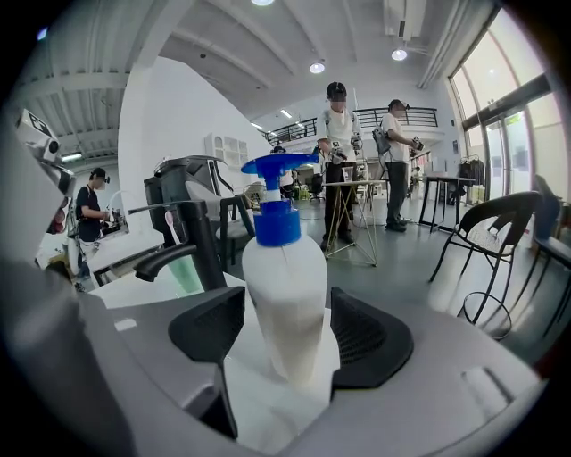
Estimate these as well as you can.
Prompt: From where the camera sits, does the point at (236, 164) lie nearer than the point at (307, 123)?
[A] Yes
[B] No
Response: A

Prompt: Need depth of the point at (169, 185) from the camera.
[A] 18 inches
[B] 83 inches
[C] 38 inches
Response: C

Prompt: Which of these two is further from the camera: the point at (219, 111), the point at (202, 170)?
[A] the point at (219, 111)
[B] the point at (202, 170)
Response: A

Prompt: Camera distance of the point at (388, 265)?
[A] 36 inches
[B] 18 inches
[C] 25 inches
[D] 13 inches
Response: A

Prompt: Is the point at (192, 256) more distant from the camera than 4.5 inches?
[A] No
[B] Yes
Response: B

